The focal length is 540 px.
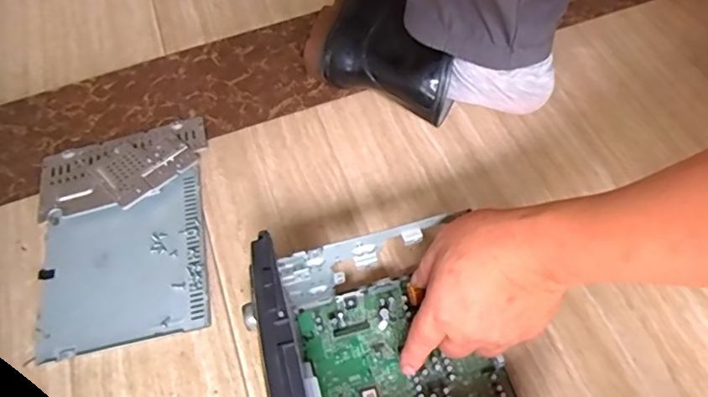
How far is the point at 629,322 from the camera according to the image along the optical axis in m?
0.46

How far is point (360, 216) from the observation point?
53.6cm

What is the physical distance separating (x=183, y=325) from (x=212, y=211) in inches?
4.65

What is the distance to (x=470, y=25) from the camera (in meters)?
0.50

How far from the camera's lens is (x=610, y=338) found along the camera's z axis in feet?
1.50

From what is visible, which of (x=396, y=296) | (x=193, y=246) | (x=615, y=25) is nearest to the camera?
(x=396, y=296)

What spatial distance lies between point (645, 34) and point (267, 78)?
452 millimetres

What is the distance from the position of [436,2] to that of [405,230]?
21.9 centimetres

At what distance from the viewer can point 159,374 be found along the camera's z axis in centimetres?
47.0

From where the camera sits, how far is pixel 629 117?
22.57 inches

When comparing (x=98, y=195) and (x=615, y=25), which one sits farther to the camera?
(x=615, y=25)

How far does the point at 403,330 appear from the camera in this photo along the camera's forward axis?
458 mm

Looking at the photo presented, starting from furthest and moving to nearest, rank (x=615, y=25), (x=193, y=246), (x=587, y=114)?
(x=615, y=25)
(x=587, y=114)
(x=193, y=246)

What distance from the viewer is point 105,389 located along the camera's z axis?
1.531ft

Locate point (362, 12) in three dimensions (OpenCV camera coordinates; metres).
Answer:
(0.010, -0.202, 0.591)

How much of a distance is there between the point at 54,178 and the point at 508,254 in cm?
48.4

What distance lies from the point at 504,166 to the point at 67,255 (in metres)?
0.44

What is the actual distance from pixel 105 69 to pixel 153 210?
9.32 inches

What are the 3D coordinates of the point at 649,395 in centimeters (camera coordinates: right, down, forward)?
(23.4, 15.6, 42.9)

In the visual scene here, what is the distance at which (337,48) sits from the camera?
1.870ft

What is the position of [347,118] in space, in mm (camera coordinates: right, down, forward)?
(-7, -89, 604)

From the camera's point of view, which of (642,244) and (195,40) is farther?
(195,40)

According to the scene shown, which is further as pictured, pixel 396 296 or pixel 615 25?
pixel 615 25
